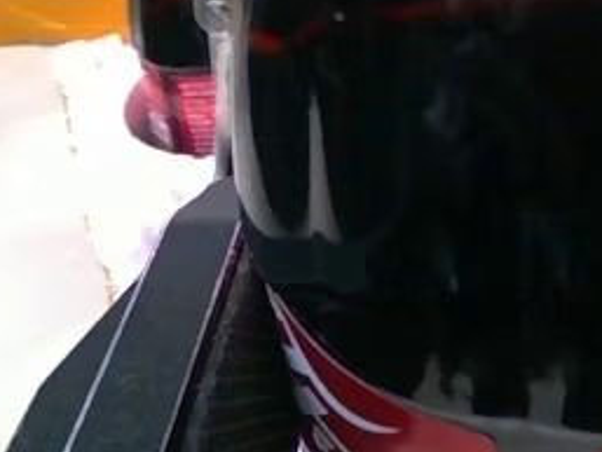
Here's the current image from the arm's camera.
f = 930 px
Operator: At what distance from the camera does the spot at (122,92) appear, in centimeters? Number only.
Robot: 28.1
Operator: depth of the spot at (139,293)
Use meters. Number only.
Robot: 0.072
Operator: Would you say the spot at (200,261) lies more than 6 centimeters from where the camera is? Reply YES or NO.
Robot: YES
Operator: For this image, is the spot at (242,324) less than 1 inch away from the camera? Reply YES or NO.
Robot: NO
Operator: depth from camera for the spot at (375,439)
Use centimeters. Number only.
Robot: 6.4
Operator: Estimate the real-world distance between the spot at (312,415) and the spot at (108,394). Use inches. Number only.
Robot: 0.6
